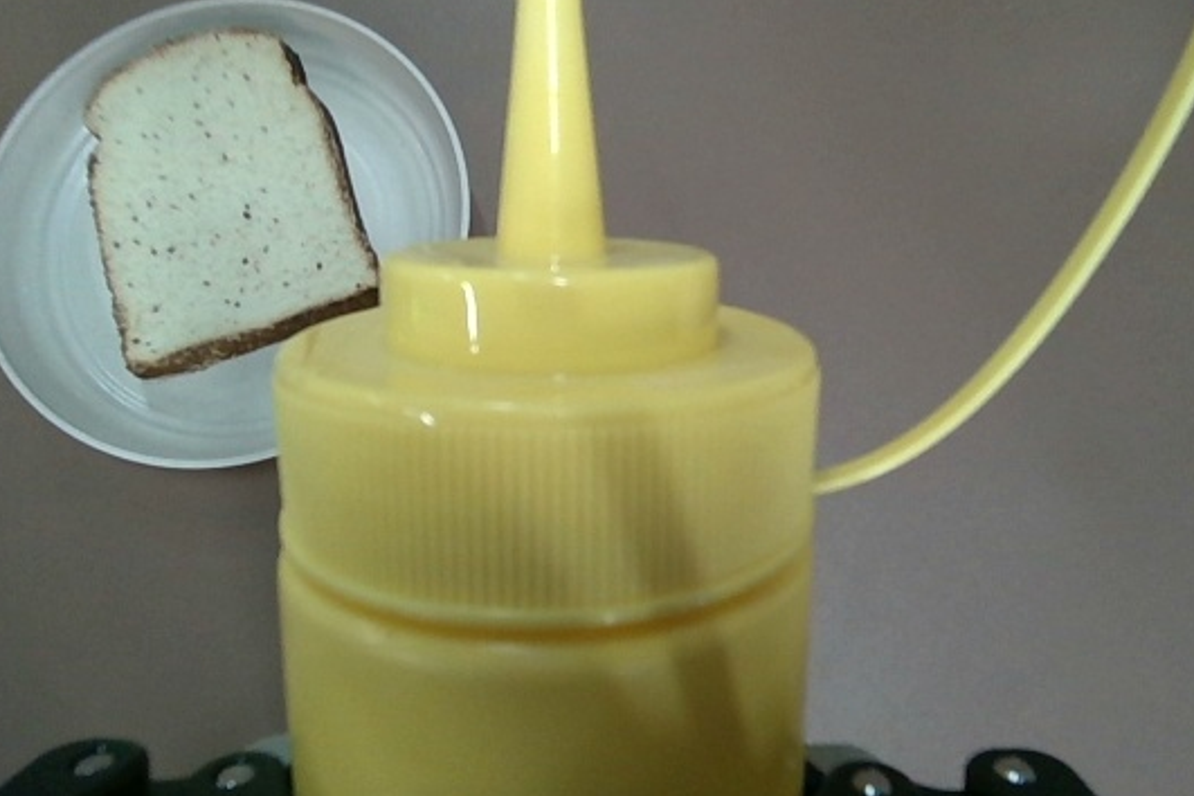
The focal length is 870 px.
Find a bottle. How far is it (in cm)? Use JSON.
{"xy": [545, 570], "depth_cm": 7.5}
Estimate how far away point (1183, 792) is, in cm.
32.2
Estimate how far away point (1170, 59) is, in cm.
38.7
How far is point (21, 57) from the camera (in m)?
0.388
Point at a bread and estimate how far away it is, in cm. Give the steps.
Location: (234, 243)
Endpoints: (97, 231), (342, 157)
Span in pixels = sqrt((342 - 97)**2 + (231 - 157)**2) = 256 px
True span ~ 10.4 cm
Depth = focal length * true span / span in pixels = 870 * 10.4 / 256 = 35.3 cm
